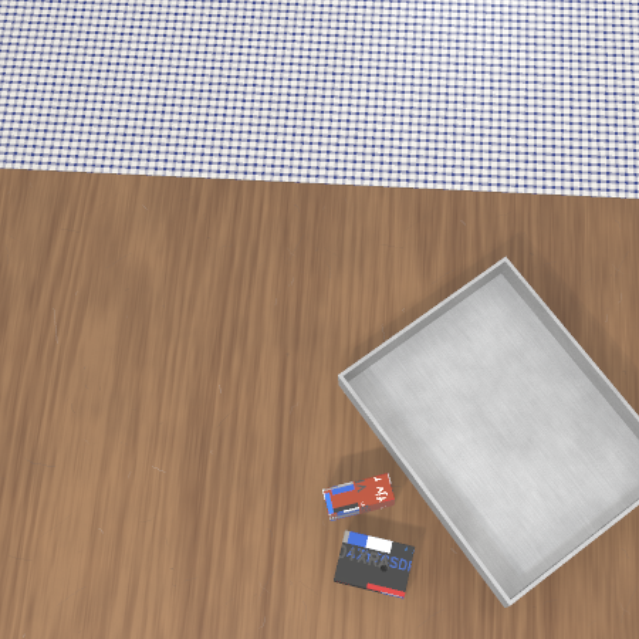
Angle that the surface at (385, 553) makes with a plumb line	90°
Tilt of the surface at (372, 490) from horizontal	0°
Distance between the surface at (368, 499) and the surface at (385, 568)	0.062m
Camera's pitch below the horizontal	72°
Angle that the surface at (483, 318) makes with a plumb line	90°
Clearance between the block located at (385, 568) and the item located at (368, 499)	0.013m
